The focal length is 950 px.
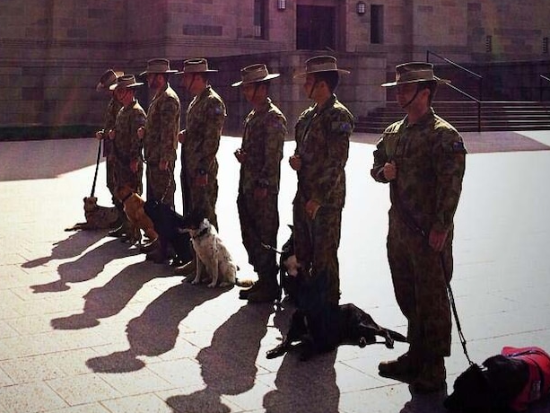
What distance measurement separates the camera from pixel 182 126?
30.3 m

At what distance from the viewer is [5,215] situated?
13444mm

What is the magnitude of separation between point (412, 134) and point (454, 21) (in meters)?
36.8

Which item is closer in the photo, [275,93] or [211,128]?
[211,128]

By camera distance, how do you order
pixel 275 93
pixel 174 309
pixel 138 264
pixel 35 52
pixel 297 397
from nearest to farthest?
pixel 297 397 < pixel 174 309 < pixel 138 264 < pixel 275 93 < pixel 35 52

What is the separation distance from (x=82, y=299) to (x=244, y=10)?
95.5 ft

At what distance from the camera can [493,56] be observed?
144ft

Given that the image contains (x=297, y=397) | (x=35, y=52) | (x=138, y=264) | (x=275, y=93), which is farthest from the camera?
(x=35, y=52)

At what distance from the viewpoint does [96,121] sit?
1443 inches

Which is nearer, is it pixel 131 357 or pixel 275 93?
pixel 131 357

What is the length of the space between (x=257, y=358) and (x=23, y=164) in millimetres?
15387

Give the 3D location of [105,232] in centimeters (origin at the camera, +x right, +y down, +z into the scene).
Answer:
(-222, 35, 1238)

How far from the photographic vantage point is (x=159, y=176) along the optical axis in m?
10.8

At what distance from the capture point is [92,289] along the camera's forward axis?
29.4 ft

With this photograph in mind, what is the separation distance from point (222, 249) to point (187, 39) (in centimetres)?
2629

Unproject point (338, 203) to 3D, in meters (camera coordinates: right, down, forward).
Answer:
(0.49, -0.02, 7.28)

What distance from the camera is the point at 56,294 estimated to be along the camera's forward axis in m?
8.68

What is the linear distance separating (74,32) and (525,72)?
55.6ft

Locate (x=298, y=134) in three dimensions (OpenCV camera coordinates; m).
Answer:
(0.19, -0.57, 7.53)

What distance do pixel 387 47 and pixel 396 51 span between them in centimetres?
47

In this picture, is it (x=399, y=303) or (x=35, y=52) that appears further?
(x=35, y=52)

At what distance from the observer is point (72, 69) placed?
35.7 m

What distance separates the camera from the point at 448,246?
6132 millimetres
